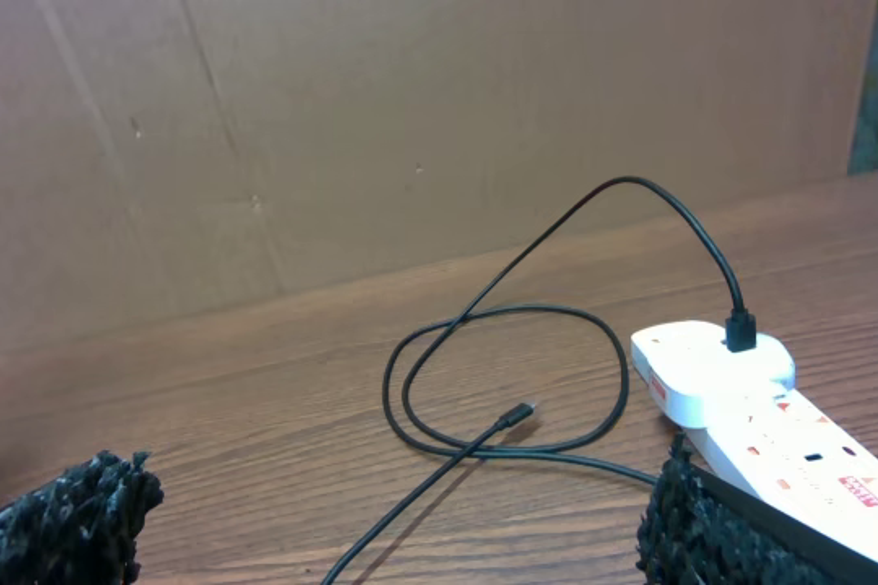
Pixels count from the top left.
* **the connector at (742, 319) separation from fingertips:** 0.262 meters
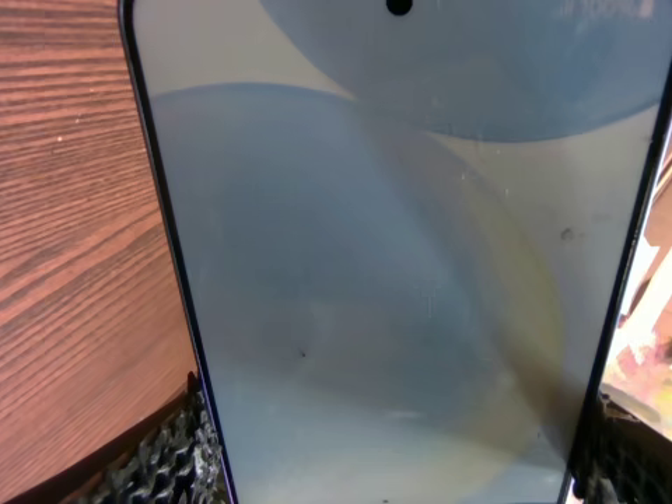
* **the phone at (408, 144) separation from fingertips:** 0.058 meters
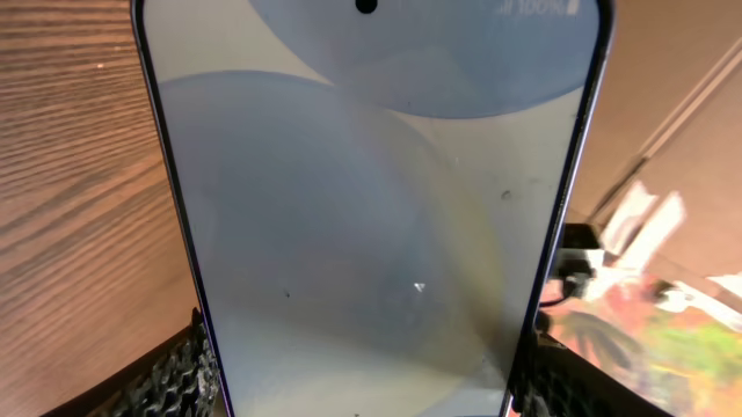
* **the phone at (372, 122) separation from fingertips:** 0.057 meters
